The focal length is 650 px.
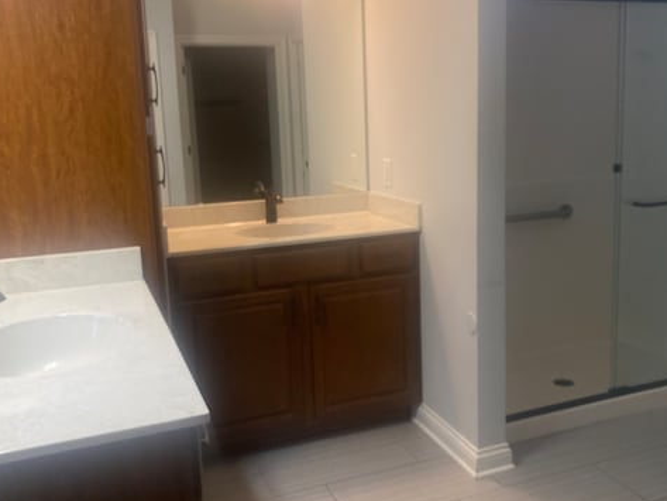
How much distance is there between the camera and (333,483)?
7.88 ft

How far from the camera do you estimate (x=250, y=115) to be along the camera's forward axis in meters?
2.96

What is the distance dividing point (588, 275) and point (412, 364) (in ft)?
4.18

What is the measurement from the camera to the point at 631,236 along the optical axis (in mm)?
3315

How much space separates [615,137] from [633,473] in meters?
1.68

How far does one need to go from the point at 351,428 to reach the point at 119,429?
5.98 feet

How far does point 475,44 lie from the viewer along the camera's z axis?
2130mm

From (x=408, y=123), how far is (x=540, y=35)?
3.30ft

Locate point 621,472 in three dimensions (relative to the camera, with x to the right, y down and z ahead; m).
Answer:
(1.04, 0.80, 2.37)

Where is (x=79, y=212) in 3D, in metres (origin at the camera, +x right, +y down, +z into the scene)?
(-0.75, -0.11, 1.95)

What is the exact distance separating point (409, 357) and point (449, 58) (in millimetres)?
1239

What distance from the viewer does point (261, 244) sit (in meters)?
2.48

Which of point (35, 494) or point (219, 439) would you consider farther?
point (219, 439)

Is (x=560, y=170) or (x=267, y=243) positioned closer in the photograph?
(x=267, y=243)

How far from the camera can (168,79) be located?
9.05 feet

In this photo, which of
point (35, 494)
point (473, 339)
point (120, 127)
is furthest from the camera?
point (473, 339)

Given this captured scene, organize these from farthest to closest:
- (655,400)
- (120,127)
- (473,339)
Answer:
(655,400)
(473,339)
(120,127)

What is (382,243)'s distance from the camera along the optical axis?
8.70 ft

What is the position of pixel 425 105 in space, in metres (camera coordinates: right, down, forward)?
(0.36, -0.57, 2.51)

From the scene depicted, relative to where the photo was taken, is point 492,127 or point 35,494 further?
point 492,127

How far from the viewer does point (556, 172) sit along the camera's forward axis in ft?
10.9

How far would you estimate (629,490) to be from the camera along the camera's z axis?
7.41 ft

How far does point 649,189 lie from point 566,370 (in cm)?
101
